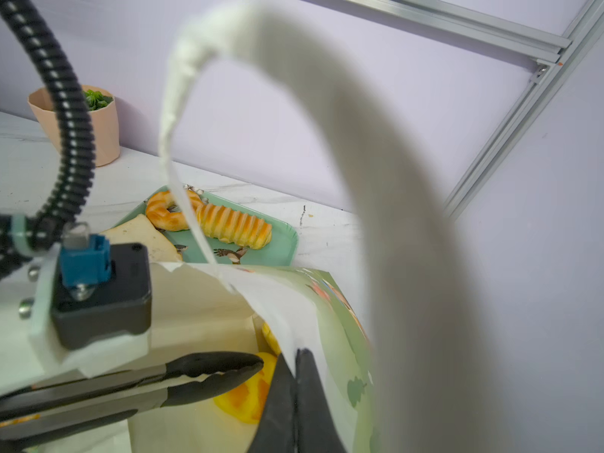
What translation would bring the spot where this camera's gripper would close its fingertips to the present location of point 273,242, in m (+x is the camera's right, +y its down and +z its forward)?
(-0.055, -0.018, 0.412)

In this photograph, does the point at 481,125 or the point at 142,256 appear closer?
the point at 142,256

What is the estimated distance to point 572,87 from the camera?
40.0 centimetres

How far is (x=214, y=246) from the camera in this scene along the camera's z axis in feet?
1.53

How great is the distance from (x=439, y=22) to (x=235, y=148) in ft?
1.46

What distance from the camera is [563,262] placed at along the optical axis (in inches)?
14.26

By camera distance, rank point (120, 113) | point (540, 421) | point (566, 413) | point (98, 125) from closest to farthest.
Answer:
point (566, 413)
point (540, 421)
point (98, 125)
point (120, 113)

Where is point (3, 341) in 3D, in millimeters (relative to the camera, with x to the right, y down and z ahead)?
(-99, 36, 82)

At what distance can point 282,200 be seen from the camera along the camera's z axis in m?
0.61

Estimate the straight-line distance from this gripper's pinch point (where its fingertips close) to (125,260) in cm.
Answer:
7.9

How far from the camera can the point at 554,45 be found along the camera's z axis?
1.283 feet

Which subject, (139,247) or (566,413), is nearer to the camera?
(139,247)

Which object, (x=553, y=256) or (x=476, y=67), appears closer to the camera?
(x=553, y=256)

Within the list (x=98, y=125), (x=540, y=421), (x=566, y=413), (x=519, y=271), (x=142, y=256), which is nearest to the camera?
(x=142, y=256)

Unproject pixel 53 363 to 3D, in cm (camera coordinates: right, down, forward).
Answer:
(-8.9, 4.6, 8.9)

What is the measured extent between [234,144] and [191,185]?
0.14 metres

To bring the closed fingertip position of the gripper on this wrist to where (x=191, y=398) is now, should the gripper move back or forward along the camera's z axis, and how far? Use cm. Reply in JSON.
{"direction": "forward", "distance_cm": 9.6}

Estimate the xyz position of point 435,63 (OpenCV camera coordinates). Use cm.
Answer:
(23.5, -27.0, 45.1)

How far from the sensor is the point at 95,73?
54.1 centimetres

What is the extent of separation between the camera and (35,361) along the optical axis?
3.37 inches

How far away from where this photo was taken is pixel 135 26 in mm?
475

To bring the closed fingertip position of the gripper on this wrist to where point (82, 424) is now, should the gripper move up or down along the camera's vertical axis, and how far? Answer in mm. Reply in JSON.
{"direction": "down", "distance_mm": 59}

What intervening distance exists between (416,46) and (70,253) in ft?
1.77

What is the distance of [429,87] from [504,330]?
1.350 ft

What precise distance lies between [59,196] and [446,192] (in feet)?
2.19

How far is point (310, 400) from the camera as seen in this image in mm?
71

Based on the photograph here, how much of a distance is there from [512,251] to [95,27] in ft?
2.88
